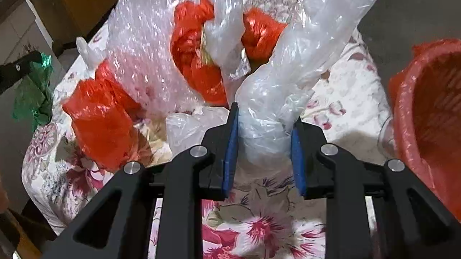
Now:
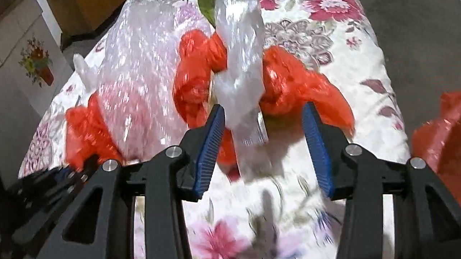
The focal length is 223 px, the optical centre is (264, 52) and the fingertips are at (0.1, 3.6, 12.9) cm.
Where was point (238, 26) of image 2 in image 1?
out of view
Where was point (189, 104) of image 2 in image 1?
[185, 53]
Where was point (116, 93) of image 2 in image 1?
[123, 54]
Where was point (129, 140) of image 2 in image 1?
[135, 92]
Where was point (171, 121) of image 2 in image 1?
[170, 75]
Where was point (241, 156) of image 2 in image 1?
[229, 90]
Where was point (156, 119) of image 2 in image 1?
[157, 75]
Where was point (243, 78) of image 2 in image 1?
[227, 19]
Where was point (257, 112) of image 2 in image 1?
[240, 48]
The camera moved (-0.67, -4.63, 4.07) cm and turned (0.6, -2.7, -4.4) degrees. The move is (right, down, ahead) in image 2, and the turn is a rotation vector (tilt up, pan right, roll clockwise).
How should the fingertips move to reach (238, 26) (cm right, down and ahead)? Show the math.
Same point in image 1: out of view, so can't triangulate
Estimated depth ≈ 16.6 cm
Right of the camera = (x - centre x) · depth / focal length = (238 - 264) · 16.6 / 223 = -1.9 cm
Down from the camera = (y - centre y) · depth / focal length = (26 - 52) · 16.6 / 223 = -1.9 cm
Offset = (right, down, depth) - fingertips = (-1.9, -1.9, 16.6) - (0.1, 3.6, 12.9) = (-2.0, -5.5, 3.7) cm
Between the fingers? no
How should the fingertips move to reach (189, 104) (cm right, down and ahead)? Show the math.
Same point in image 1: (185, 53)
Lens distortion: too large to triangulate
Estimated depth ≈ 17.9 cm
Right of the camera ≈ -6.4 cm
Down from the camera ≈ 4.4 cm
Offset = (right, down, depth) - fingertips = (-6.4, 4.4, 17.9) - (0.1, 3.6, 12.9) = (-6.5, 0.8, 5.0) cm
Between the fingers? no
